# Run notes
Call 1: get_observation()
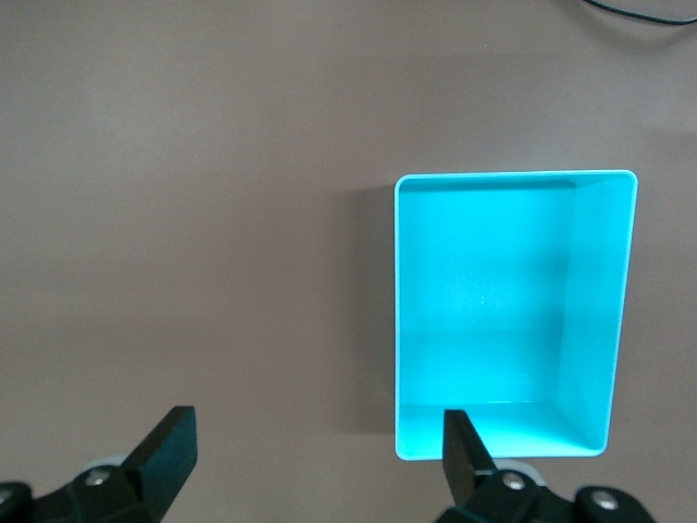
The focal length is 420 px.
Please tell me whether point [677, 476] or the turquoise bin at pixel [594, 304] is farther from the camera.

Point [677, 476]

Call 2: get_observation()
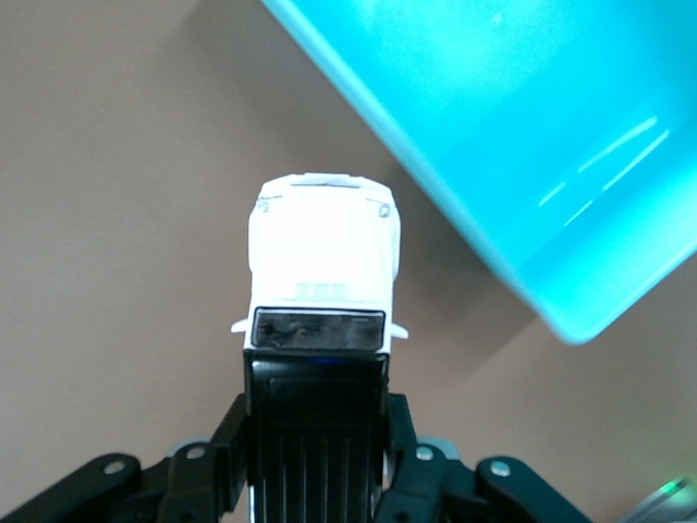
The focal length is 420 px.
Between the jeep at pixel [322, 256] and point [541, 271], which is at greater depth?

Point [541, 271]

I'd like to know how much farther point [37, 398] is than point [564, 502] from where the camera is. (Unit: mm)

227 mm

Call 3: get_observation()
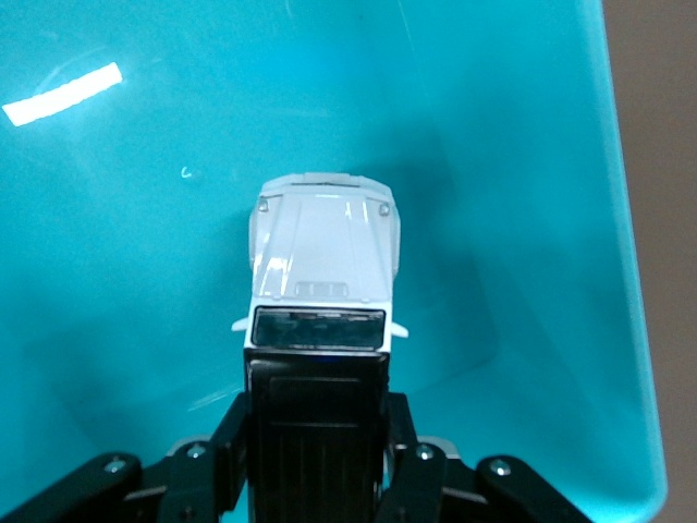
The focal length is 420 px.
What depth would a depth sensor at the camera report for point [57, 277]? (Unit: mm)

188 mm

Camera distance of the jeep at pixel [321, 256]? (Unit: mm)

133 mm

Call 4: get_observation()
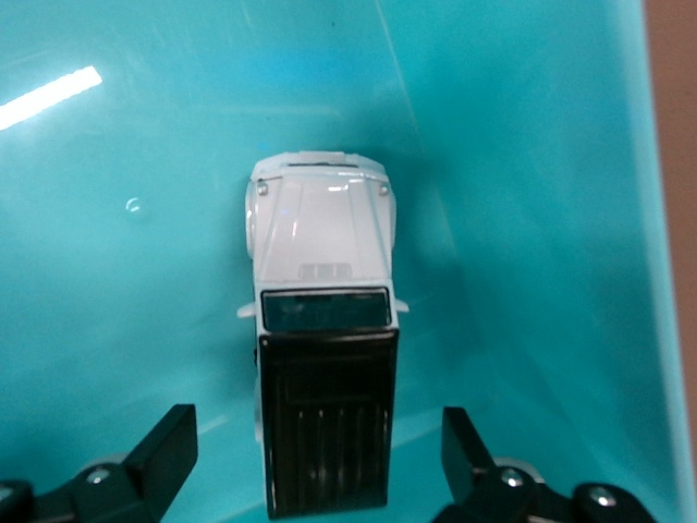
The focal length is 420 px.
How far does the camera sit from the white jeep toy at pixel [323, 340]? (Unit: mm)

126 mm

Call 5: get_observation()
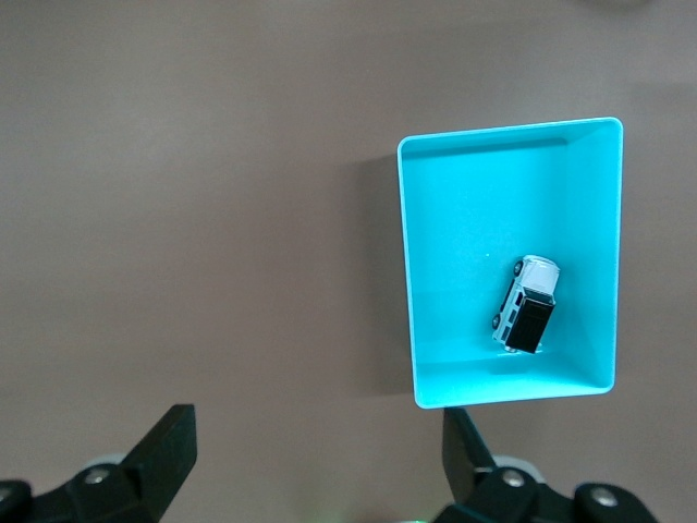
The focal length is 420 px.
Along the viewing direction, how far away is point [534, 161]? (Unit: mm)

547 mm

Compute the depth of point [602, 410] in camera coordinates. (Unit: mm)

616 mm

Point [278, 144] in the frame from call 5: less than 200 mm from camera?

No

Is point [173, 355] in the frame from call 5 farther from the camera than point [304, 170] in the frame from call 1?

Yes

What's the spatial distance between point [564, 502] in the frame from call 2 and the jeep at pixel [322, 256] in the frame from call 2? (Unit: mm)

90 mm

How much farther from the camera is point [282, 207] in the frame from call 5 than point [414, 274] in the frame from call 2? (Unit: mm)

239 mm

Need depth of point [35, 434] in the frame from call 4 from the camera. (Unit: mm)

175 mm

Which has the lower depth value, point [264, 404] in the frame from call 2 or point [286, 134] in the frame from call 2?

Point [264, 404] in the frame from call 2

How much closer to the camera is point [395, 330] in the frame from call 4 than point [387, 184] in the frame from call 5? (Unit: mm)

424 mm

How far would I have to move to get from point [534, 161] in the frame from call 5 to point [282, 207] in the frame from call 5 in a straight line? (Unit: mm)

336 mm

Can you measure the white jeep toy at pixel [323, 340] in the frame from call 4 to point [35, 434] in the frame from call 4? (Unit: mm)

142 mm

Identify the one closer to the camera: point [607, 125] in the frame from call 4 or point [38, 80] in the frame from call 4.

Point [607, 125] in the frame from call 4

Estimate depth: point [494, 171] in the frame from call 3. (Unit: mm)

158 mm

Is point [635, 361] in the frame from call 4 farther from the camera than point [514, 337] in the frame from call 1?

No

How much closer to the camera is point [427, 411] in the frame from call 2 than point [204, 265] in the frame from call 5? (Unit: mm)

228 mm

